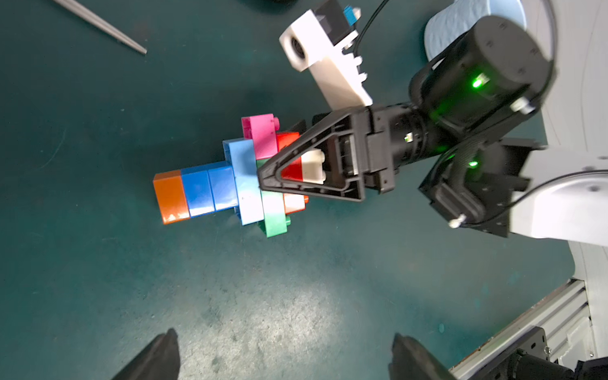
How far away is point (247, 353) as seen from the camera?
0.804 feet

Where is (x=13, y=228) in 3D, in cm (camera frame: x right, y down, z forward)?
(-20.3, 2.5, 17.5)

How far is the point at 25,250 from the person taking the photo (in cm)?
17.7

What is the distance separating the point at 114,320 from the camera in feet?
0.650

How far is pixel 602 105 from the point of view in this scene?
1.785 ft

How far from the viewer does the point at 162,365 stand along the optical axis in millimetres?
77

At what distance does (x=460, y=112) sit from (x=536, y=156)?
69 mm

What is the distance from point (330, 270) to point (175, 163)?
189 millimetres

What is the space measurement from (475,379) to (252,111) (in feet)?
1.520

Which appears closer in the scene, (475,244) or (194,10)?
(194,10)

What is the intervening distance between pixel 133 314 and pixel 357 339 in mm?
231

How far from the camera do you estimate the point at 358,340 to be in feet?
1.010

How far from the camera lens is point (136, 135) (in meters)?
0.220

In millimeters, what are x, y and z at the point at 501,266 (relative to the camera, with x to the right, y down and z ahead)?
(319, 118, 461)

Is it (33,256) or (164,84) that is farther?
(164,84)

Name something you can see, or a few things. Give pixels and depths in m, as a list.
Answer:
- spoon (83,12): 0.206 m

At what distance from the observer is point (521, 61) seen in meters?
0.187

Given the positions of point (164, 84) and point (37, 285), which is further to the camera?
point (164, 84)
